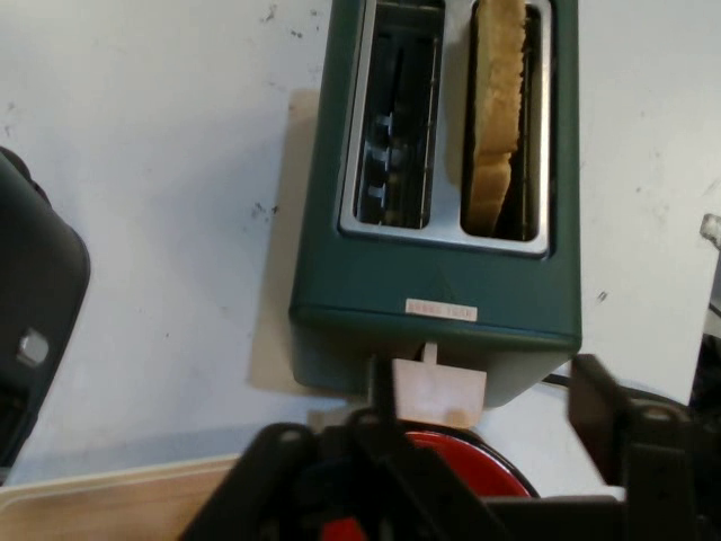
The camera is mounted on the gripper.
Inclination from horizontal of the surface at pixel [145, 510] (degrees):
2°
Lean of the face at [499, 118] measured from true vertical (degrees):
48°
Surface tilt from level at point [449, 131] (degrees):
7°
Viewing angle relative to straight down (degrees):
20°
